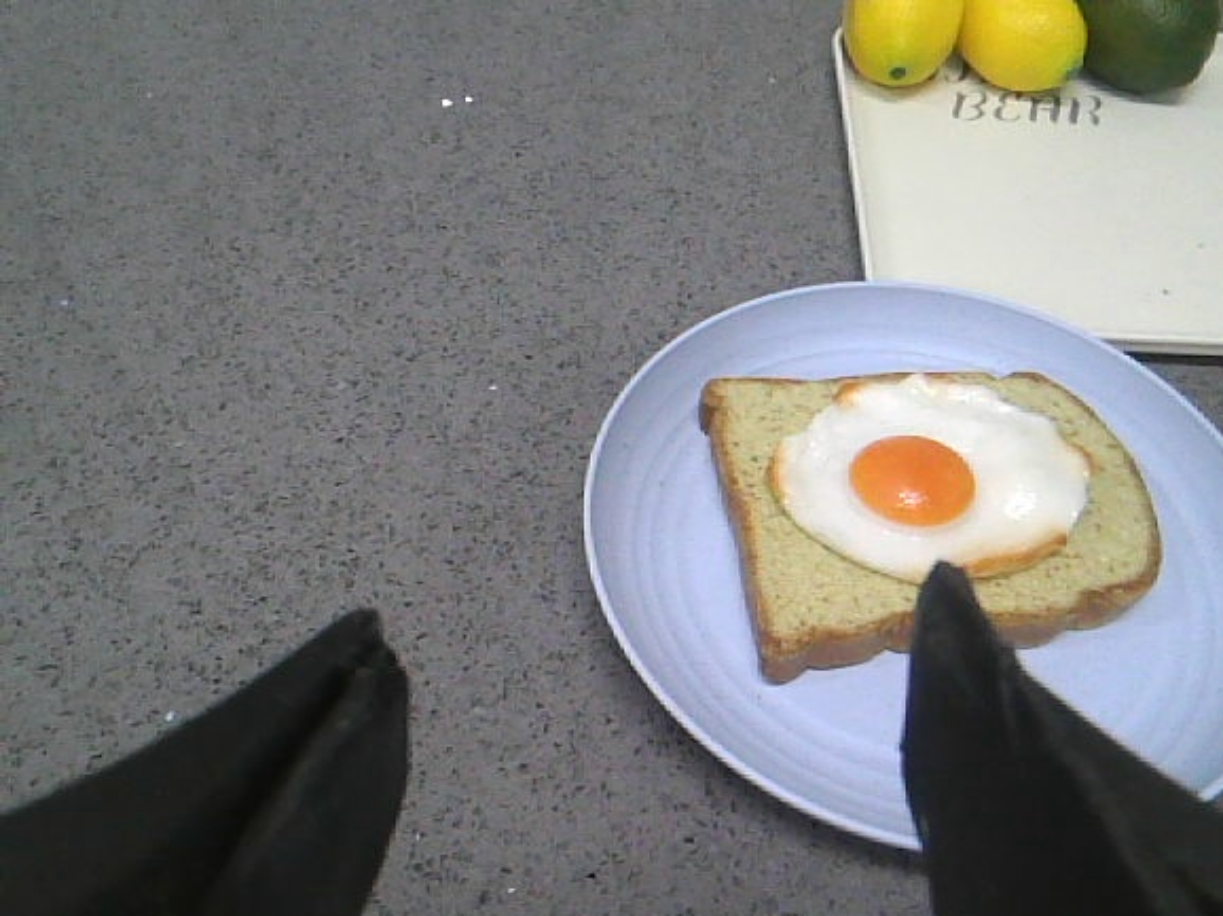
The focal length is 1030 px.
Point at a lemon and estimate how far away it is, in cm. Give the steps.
Location: (900, 41)
Endpoints: (845, 43), (953, 43)
Span in the image = 953 − 845 = 108 px
True span ≈ 5.5 cm
Distance from the camera = focal length × true span ÷ span in the image = 1030 × 5.5 ÷ 108 = 52.5 cm
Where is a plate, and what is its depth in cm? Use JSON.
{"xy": [1188, 678], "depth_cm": 32.7}
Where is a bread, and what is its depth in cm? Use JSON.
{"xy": [826, 612], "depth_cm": 31.7}
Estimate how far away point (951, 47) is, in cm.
54.9
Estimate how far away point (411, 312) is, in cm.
43.5
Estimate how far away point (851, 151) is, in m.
0.501
